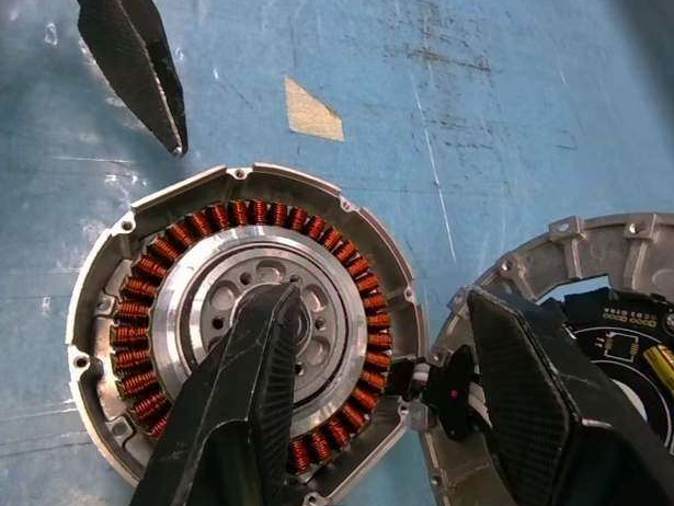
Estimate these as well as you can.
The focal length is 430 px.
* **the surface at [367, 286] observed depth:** 0.131 m
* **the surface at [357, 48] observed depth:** 0.209 m
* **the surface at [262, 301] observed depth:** 0.090 m
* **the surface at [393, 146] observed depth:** 0.196 m
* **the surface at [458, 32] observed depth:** 0.245 m
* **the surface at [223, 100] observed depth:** 0.170 m
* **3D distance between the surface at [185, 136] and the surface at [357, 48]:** 0.121 m
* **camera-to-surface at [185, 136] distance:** 0.123 m
